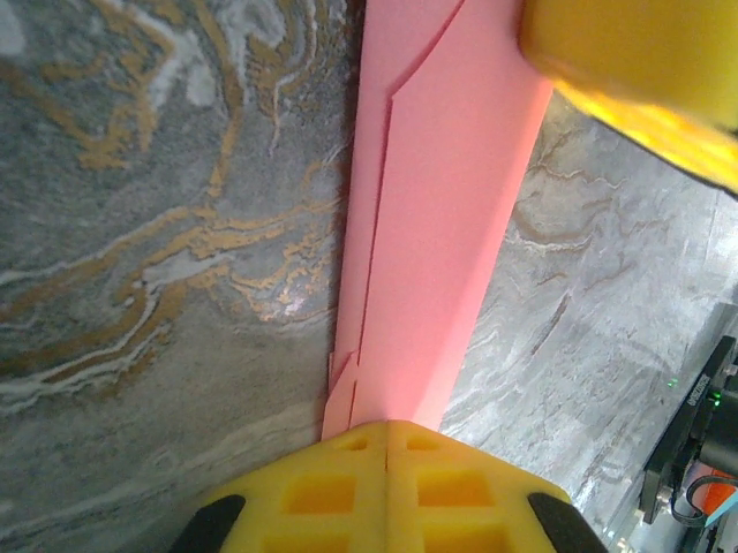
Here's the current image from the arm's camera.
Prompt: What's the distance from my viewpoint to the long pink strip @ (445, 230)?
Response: approx. 8.8 cm

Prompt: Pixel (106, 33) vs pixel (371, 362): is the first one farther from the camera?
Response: no

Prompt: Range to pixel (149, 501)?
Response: approx. 6.2 cm

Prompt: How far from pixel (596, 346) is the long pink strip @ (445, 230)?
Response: approx. 12.0 cm

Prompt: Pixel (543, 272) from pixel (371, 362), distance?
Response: approx. 6.7 cm

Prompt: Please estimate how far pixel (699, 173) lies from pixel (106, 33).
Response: approx. 12.0 cm

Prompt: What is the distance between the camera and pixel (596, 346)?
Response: approx. 17.6 cm

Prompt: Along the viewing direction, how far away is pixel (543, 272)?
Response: approx. 12.7 cm

